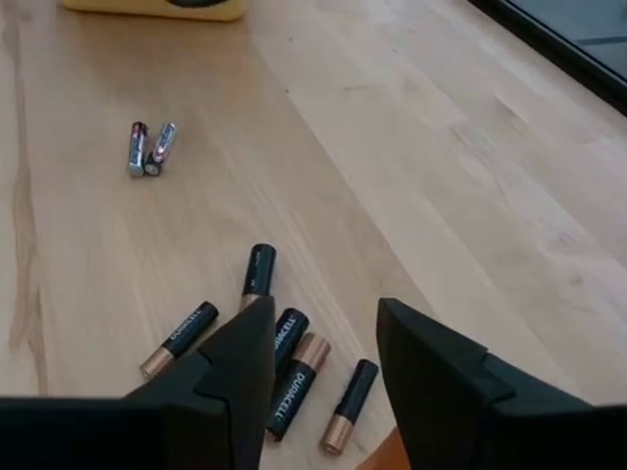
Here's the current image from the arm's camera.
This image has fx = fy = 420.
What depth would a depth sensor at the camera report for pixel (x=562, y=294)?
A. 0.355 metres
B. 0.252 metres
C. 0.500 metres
B
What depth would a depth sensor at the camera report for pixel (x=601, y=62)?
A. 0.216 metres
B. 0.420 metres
B
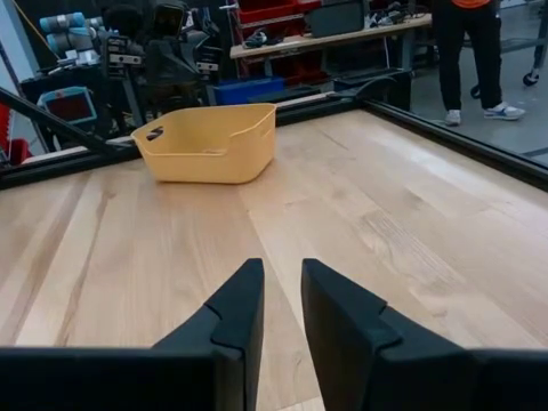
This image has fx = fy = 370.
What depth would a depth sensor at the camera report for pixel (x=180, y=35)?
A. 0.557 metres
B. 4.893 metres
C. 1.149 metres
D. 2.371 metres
A
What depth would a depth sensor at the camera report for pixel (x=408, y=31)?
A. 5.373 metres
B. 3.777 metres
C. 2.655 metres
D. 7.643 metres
C
